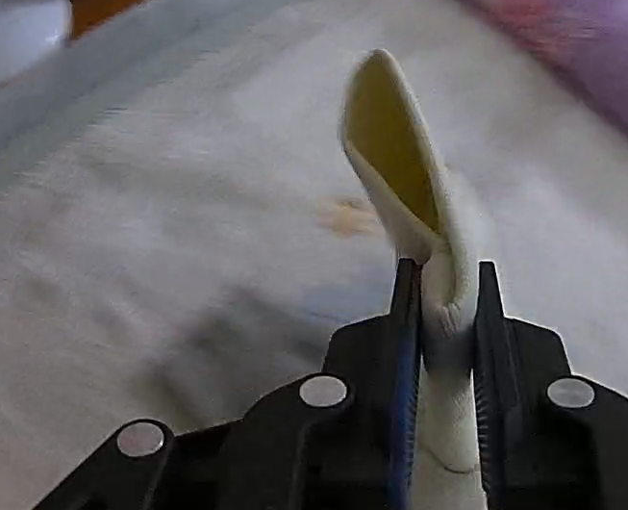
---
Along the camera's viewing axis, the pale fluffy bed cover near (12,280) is 0.34 m out.
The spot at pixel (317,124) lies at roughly 0.44 m from the camera.
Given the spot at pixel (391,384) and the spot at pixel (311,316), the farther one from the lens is the spot at pixel (311,316).
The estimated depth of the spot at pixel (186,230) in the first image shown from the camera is 0.38 m.
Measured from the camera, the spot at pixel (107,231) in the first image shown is 0.37 m away.
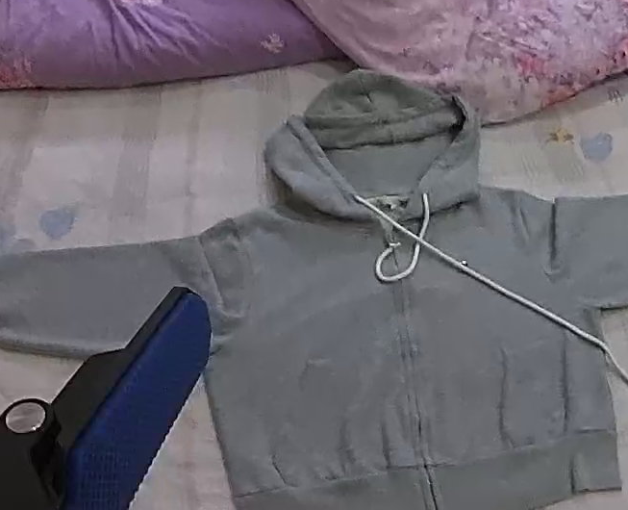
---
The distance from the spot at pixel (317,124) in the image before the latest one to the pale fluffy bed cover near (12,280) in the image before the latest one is 0.25 m.
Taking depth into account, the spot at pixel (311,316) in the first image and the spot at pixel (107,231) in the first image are 0.14 m apart.
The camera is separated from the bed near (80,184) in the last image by 0.84 m.
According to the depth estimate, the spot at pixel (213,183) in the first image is 0.40 m from the camera.
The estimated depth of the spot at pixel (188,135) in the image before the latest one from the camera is 0.41 m.
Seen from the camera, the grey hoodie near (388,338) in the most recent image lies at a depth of 0.68 m.
